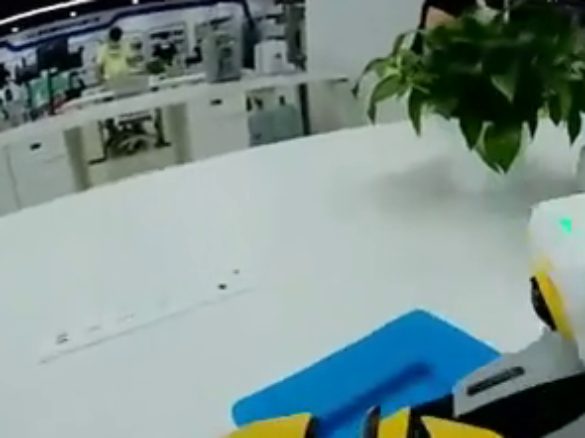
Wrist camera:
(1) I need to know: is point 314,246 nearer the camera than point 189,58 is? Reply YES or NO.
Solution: YES
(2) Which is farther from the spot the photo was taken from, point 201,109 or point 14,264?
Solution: My answer is point 201,109.
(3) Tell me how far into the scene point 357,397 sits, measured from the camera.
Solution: It's about 29.3 cm away.
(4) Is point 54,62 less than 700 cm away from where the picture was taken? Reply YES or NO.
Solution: YES
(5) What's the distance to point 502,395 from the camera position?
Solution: Maybe 13.9 cm.
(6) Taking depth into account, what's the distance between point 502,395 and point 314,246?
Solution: That's roughly 40.8 cm.
